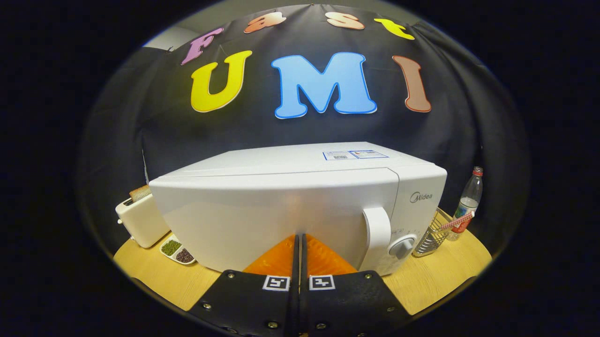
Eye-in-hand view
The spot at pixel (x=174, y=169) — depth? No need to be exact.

530 mm

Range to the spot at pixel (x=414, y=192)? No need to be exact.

116 mm

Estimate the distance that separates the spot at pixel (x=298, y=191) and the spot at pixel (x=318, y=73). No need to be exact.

513 mm

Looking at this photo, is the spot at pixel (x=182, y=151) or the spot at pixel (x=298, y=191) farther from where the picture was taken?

the spot at pixel (x=182, y=151)

